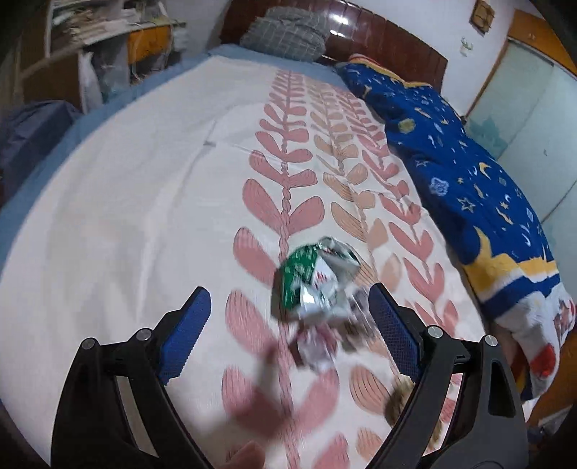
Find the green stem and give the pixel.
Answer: not in frame
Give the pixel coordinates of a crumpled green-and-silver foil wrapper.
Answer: [317, 278]
